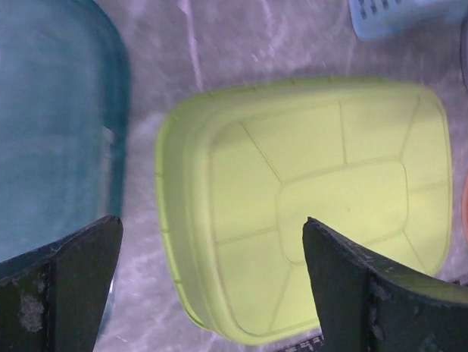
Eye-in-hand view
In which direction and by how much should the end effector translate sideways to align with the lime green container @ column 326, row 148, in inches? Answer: 4.1 in to the right
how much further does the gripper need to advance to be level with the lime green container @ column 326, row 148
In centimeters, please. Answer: ~14.7 cm
